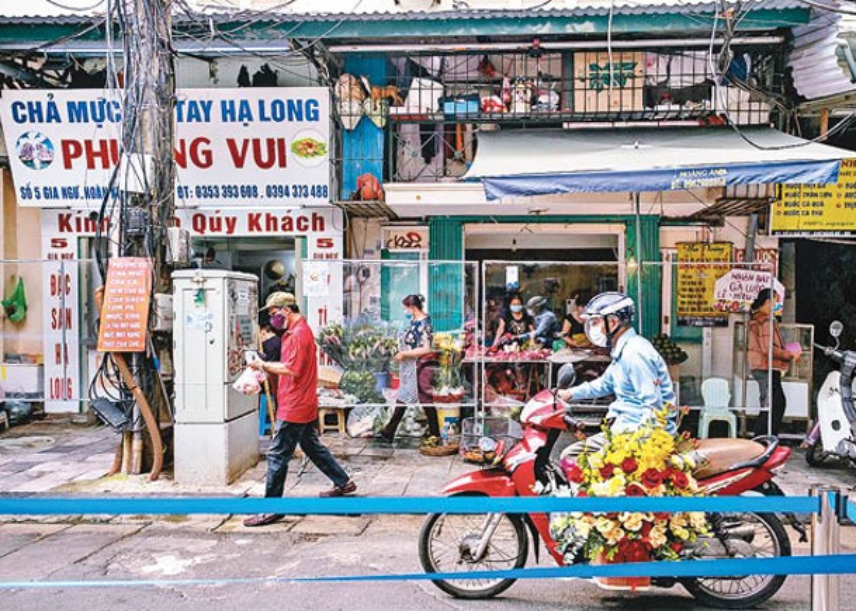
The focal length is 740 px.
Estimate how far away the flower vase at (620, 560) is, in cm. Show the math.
Endpoints: (592, 578), (651, 579)
Actual span ≈ 35.2 cm
Span in pixels = sqrt((651 - 592)^2 + (579 - 578)^2) = 59 px
Depth = focal length * actual span / span in pixels = 740 * 35.2 / 59 = 441.5 cm
